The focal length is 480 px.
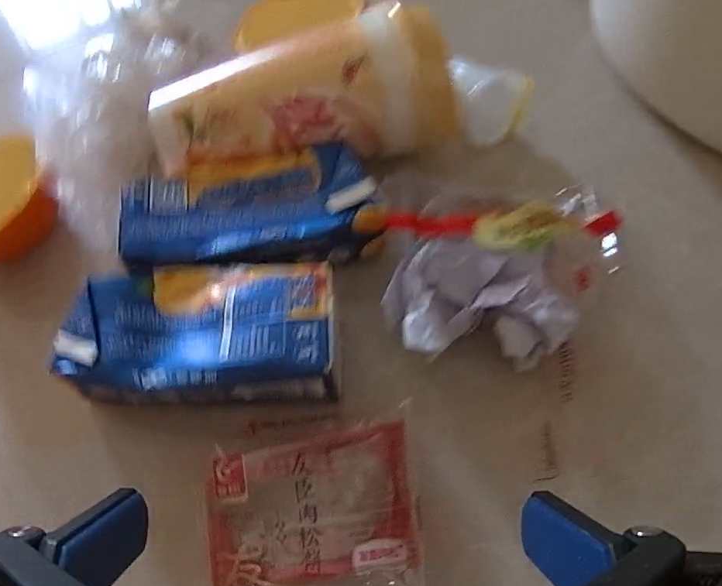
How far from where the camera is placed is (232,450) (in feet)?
0.576

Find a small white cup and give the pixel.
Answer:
(489,94)

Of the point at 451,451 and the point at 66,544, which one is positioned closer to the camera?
the point at 66,544

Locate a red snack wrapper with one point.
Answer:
(314, 520)

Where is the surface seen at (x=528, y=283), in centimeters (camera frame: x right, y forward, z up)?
(6.8, 18.6, 0.5)

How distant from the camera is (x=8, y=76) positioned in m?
0.281

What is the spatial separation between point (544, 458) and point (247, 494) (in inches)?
4.71

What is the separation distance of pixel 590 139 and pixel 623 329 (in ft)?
0.398

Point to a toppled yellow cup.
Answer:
(304, 94)

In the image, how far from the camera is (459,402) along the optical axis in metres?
0.187

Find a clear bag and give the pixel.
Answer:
(483,287)

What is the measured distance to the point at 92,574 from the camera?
0.275 ft

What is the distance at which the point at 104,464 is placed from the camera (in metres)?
0.170

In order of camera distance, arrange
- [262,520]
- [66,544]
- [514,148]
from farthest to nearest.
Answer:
[514,148]
[262,520]
[66,544]

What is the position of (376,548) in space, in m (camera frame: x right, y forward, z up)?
(0.006, 0.160, -0.094)

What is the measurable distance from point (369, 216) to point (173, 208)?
90mm

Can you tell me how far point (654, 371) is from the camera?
0.194 meters

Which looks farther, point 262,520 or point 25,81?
point 25,81

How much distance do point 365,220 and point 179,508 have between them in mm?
140

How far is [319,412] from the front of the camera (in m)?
0.183

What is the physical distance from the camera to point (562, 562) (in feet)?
0.318
